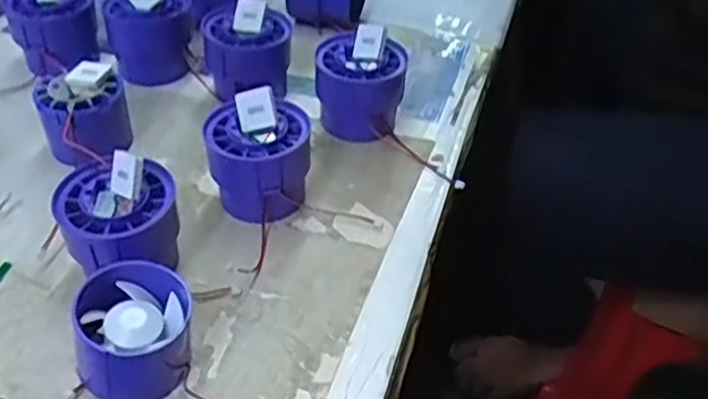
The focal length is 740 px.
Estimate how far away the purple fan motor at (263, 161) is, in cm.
39.8
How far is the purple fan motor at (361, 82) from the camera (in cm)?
45.3
